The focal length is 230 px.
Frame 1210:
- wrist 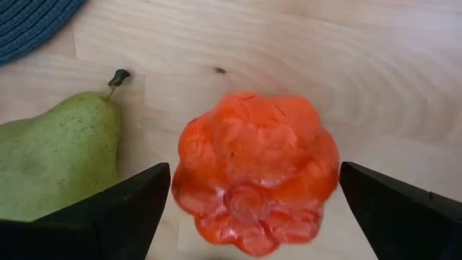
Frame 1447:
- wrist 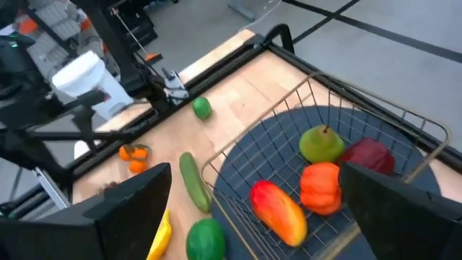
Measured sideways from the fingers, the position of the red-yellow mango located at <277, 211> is 6.1cm to the right.
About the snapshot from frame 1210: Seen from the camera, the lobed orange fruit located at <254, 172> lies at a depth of 8.9cm.
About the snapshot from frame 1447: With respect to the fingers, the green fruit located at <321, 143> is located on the right.
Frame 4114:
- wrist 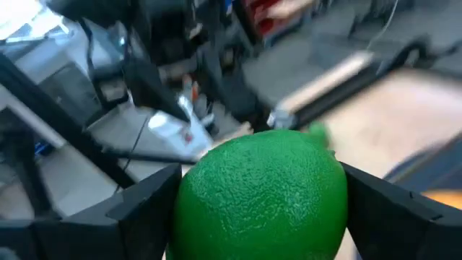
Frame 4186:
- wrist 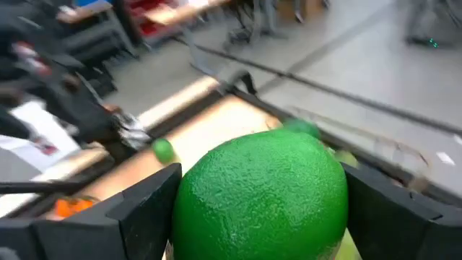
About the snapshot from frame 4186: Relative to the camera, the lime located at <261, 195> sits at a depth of 7.4cm.
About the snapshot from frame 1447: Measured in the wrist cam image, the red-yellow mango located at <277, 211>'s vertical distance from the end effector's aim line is 18.9cm down.
